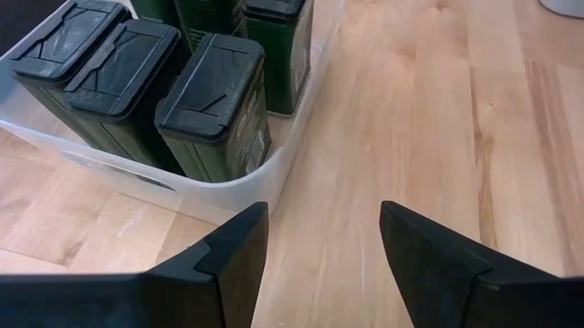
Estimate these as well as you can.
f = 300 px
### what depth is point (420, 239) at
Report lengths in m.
about 0.075 m

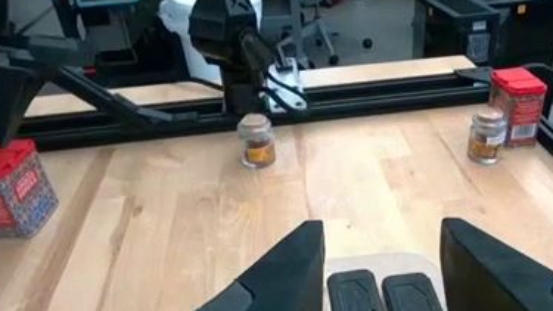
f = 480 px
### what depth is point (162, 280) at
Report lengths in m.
about 0.442 m

